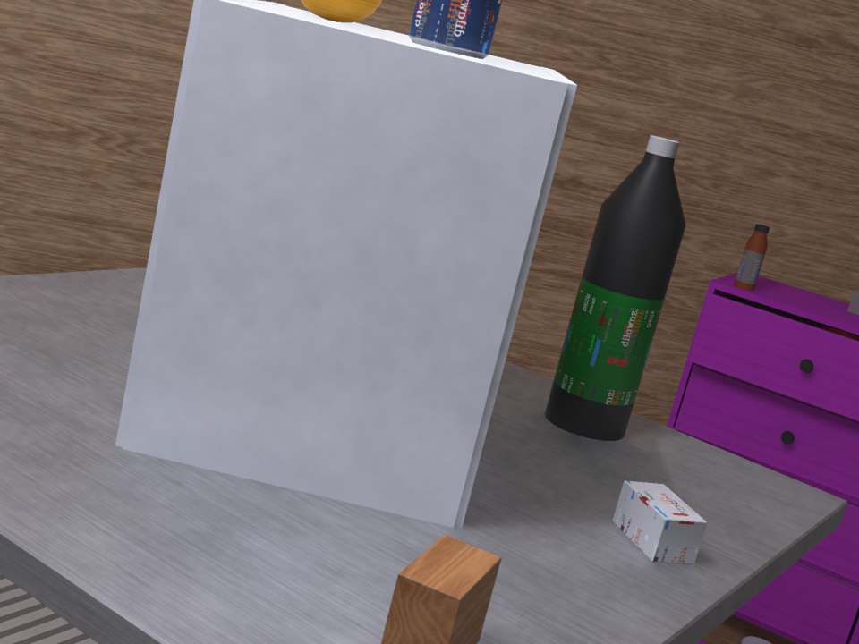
Find the distance between the point at (x=600, y=383) and the camera. Measure in centimetres. Roughly is fine.

About 120 cm

Looking from the camera, how much further away is the box located at (x=659, y=522) than the block located at (x=442, y=596), in centimetres? Roughly is fine.

About 26 cm

distance from camera to the point at (x=199, y=283), in centimetres? Roughly is fine.

About 89 cm

which one is more distant the point at (x=67, y=319) or the point at (x=48, y=427)

The point at (x=67, y=319)

Give an estimate of the distance between the block located at (x=442, y=596) and the bottle located at (x=619, y=300). Measure in centimetres. Roughly is fine.

About 56 cm

How far apart are the point at (x=199, y=283) and the box located at (x=659, y=522) in real space, point to point, in centimetres? Roughly is fine.

About 41 cm

What's the difference between how far the bottle located at (x=619, y=300) is and how far the point at (x=20, y=495) is from the camera, in centimetres? Roughly is fine.

About 37 cm

How far from the point at (x=20, y=495) is the point at (x=249, y=145), in centimetres? Roughly is fine.

About 29 cm

